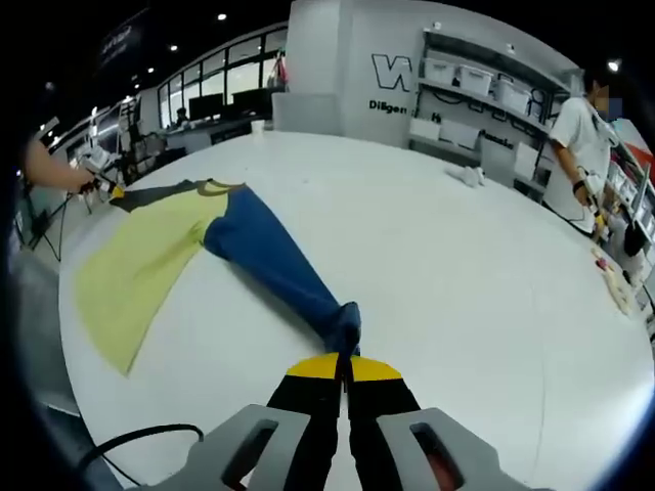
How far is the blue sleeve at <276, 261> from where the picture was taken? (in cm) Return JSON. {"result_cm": 25.3}
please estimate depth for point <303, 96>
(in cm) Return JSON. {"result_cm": 105.8}
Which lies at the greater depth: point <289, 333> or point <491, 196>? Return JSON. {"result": "point <491, 196>"}
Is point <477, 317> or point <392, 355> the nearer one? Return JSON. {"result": "point <392, 355>"}
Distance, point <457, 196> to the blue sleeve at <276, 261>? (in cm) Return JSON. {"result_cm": 47.8}
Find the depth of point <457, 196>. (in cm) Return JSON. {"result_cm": 49.1}
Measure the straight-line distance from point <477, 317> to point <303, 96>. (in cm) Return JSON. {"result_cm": 140.7}
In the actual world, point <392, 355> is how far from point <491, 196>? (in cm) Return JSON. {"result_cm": 63.6}
